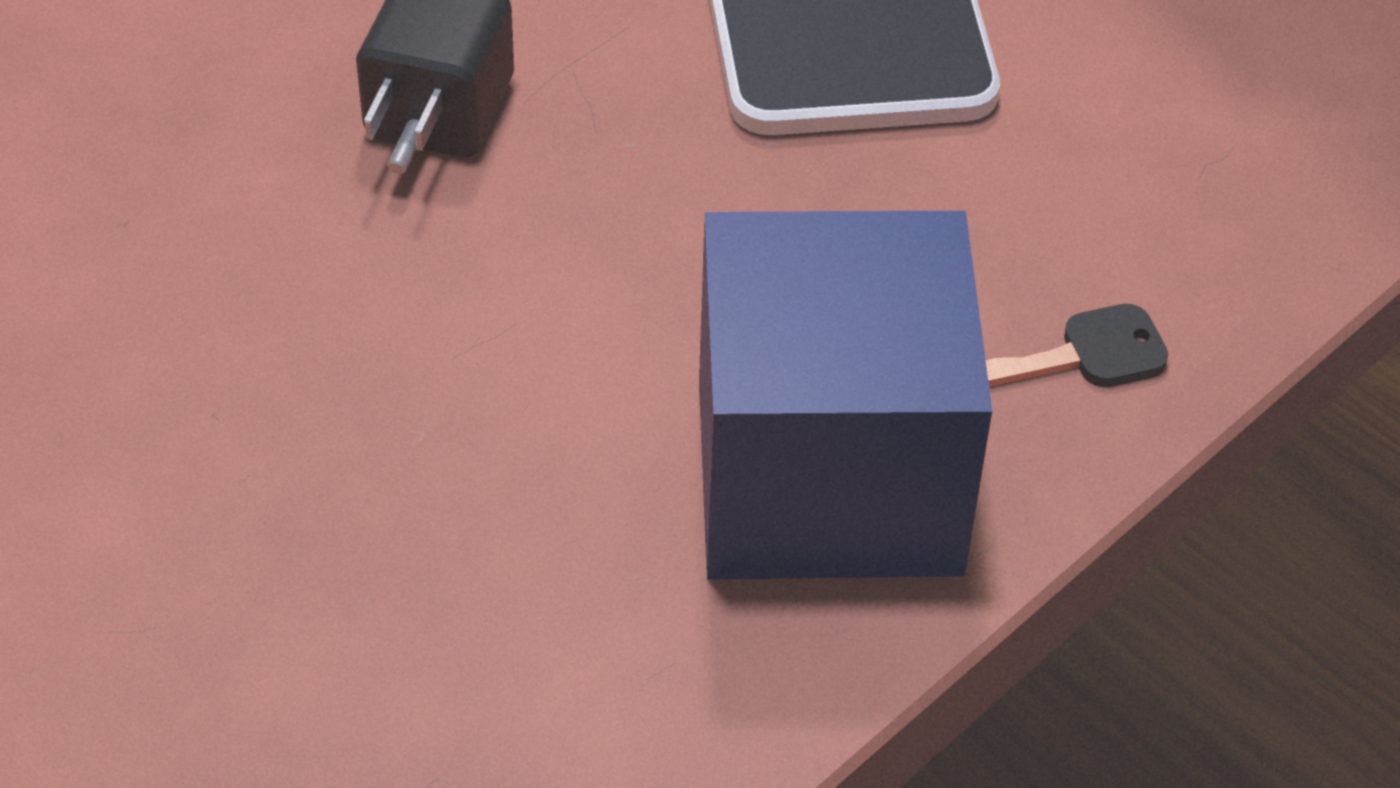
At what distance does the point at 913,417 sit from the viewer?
536 millimetres

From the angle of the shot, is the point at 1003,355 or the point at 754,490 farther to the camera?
the point at 1003,355

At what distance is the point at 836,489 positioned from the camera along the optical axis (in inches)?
21.78

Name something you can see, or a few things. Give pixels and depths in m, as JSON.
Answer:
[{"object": "cube", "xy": [840, 394], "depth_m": 0.537}, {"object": "key", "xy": [1095, 350], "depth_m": 0.617}]

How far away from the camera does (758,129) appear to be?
663 mm

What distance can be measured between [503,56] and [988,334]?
14.1 centimetres

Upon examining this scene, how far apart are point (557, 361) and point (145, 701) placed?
0.415ft

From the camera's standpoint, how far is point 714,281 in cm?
55.6

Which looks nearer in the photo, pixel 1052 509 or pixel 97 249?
pixel 1052 509

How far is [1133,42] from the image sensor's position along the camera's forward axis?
2.268 feet

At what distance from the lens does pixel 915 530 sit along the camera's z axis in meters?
0.565

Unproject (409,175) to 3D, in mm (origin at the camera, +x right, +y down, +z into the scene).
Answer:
(-72, -54, 654)

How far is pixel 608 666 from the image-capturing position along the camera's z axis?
1.841 ft

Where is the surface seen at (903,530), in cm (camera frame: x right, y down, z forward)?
(4.4, 2.9, 56.5)

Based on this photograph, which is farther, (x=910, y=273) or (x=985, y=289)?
(x=985, y=289)

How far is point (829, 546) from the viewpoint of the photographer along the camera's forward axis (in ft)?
1.865

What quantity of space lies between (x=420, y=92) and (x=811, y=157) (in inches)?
3.88

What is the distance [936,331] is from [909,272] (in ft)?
0.057
